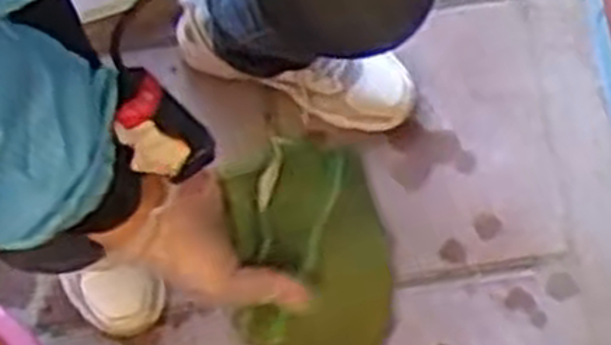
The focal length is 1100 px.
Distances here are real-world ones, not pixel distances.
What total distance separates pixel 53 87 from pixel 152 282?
0.588 m

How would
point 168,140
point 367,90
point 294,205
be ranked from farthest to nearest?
point 367,90
point 294,205
point 168,140

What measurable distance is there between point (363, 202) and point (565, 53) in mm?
520

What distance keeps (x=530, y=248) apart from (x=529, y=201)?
5.2 cm

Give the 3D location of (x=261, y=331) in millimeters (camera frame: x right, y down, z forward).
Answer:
(-28, 103, 717)

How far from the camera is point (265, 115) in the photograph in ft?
3.972

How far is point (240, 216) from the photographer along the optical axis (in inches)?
27.87

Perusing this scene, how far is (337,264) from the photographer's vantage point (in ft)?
2.481

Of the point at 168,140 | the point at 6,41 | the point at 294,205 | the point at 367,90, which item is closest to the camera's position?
the point at 6,41

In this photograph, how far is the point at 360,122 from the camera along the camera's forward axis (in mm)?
1192

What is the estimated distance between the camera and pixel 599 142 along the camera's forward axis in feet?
3.875

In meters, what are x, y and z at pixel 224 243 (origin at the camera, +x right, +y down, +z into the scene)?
(-0.050, 0.044, 0.697)

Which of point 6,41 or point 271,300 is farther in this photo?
point 271,300

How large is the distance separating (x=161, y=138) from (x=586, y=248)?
0.646m

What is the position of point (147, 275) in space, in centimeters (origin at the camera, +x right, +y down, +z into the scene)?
(-16.0, 10.5, 113.4)

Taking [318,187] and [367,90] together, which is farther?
[367,90]

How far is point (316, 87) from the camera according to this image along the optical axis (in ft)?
3.792

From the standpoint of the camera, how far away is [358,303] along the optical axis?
0.752m

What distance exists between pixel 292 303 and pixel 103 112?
0.186 metres

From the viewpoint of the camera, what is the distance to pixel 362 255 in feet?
2.492

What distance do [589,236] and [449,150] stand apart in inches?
6.82

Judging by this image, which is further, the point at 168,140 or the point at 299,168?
the point at 299,168

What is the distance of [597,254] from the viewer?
1.146m
